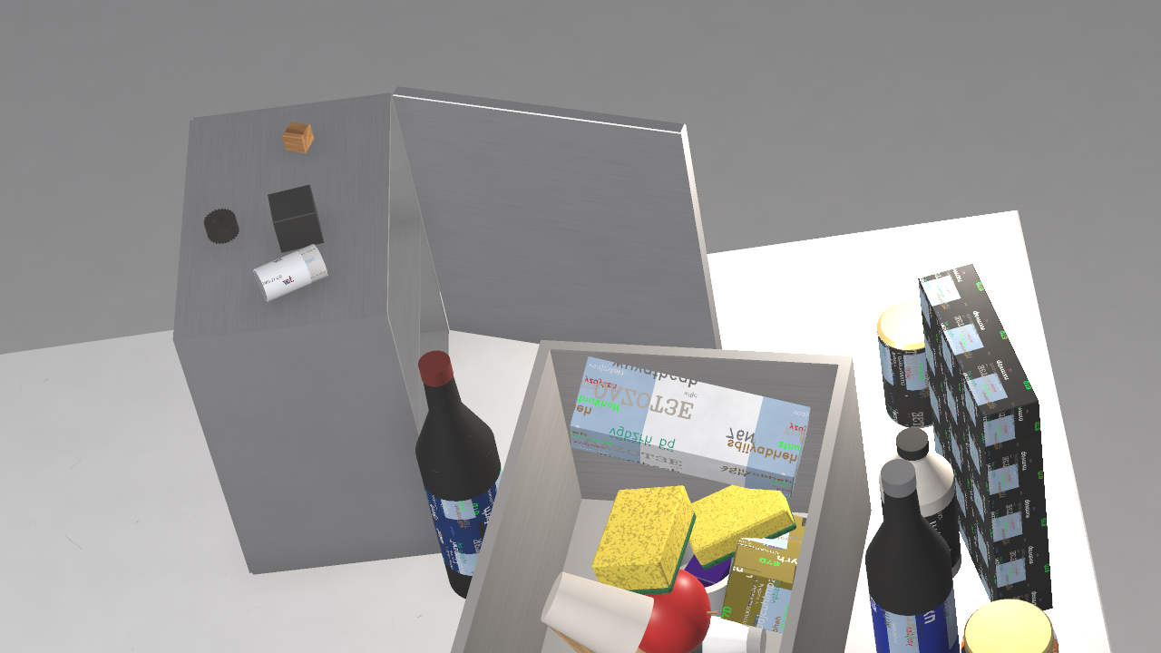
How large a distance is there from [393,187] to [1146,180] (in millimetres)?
1737

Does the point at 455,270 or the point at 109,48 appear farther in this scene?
the point at 109,48

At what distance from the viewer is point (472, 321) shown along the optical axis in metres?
3.548

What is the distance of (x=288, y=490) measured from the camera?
10.787 ft

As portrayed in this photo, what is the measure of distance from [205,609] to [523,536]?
377 mm

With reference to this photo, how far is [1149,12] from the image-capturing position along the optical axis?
5088mm

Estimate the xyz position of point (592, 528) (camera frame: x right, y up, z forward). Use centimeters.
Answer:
(1.2, -19.9, 335.1)

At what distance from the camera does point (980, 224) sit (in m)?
3.572

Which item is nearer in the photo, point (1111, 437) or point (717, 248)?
point (1111, 437)

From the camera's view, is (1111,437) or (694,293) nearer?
(694,293)

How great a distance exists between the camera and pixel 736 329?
351.6cm

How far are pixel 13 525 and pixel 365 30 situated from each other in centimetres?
198.0

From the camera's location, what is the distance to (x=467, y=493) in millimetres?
3196

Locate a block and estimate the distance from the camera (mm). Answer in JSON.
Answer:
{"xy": [295, 219], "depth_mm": 3172}

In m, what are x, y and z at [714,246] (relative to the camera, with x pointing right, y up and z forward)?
(0.192, 0.115, 4.873)

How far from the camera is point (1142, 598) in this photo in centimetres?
432.2

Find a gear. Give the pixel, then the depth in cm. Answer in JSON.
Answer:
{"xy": [221, 226], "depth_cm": 321.1}

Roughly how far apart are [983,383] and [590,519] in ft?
1.657

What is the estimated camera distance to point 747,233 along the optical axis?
488.2cm
